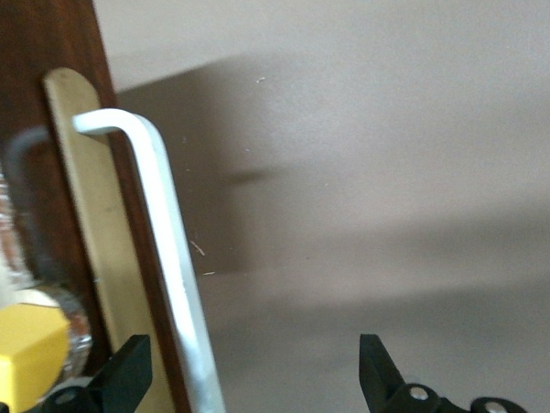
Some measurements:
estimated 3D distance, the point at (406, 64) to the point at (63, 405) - 27.3 cm
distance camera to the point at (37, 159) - 13.4 cm
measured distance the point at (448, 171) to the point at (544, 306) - 12.3 cm
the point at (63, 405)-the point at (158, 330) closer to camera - the point at (63, 405)
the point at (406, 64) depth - 25.6 cm
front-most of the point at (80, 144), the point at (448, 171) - the point at (80, 144)
